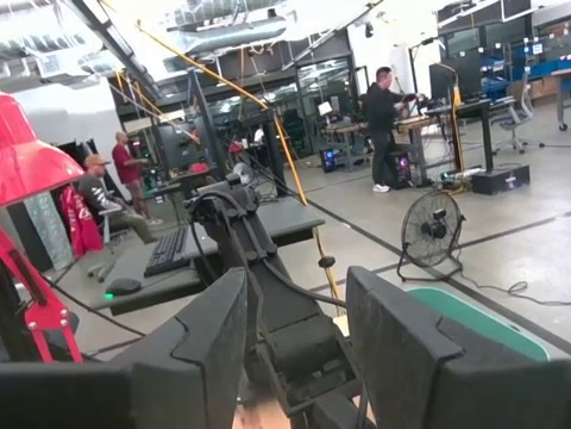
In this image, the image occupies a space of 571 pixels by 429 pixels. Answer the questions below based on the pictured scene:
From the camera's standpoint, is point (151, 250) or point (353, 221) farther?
point (353, 221)

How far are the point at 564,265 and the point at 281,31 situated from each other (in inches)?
171.39

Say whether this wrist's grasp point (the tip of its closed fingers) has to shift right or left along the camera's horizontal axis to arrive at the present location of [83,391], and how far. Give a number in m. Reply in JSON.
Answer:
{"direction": "left", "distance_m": 0.022}

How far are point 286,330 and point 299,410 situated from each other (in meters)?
0.069

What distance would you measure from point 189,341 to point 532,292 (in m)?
2.775

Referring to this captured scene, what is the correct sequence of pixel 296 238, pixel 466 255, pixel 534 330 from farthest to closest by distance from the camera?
pixel 466 255 > pixel 534 330 > pixel 296 238

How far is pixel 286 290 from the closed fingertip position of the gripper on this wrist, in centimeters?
30.0

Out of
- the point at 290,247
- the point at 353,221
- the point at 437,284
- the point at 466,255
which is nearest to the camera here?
the point at 437,284

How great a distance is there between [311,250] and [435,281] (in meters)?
1.277

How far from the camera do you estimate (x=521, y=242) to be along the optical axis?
3016mm

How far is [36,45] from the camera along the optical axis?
3896 mm

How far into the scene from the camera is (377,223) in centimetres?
413.5

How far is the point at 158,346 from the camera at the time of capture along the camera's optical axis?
0.061 m

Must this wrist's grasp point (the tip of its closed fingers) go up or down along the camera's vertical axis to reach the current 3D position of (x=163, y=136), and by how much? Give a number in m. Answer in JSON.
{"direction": "up", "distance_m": 0.830}

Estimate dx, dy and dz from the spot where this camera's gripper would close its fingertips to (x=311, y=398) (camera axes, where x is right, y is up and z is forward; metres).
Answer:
(0.018, -0.144, 0.231)

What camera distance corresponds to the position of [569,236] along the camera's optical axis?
2.941 metres

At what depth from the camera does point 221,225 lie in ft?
1.565

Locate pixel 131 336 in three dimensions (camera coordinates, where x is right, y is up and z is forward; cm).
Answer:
(-116.7, -92.2, 283.1)

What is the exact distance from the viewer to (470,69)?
4.237m

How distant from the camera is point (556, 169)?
452.6 centimetres

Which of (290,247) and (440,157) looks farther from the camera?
(440,157)

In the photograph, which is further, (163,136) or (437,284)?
(163,136)

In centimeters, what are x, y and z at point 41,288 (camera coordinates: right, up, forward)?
(-32.9, -10.0, 49.4)

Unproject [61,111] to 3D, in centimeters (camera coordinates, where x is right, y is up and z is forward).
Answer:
(-316.3, 145.1, 521.8)

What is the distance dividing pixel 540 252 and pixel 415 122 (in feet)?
7.923

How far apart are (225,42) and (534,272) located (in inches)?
178.00

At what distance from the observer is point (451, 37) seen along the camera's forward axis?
548.3 centimetres
